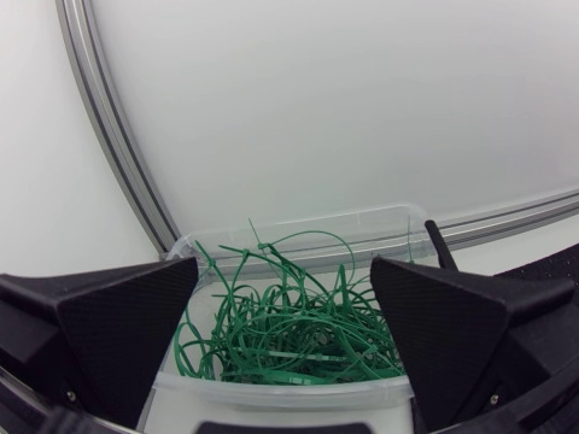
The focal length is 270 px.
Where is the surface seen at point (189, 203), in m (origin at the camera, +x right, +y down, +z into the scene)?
(-0.170, -0.022, 0.447)

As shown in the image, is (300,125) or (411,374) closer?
(411,374)

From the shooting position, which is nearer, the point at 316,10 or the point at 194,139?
the point at 316,10

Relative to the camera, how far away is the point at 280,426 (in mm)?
261

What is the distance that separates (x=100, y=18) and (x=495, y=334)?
0.507 meters

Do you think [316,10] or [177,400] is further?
[177,400]

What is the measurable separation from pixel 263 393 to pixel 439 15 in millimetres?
440

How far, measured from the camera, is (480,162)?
0.365 metres

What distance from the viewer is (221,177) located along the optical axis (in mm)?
415

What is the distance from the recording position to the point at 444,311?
0.066 metres

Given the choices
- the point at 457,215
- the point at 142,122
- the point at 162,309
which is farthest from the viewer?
the point at 457,215

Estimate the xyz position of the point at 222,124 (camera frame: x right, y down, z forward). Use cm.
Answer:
(-9.5, -13.0, 36.3)

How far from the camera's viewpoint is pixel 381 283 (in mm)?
107

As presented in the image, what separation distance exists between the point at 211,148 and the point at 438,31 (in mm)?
367

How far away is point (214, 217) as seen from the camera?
1.515 ft

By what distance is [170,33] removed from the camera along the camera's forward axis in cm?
28.1

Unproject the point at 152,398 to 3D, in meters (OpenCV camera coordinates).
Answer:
(-0.198, 0.274, 0.302)

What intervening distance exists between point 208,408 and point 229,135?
1.263 feet

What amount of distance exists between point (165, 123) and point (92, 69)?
147mm

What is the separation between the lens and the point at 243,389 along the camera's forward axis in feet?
0.509

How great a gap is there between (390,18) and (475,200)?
33.7 centimetres

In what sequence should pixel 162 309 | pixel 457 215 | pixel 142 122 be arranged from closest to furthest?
pixel 162 309, pixel 142 122, pixel 457 215

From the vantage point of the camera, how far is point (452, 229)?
0.408 meters
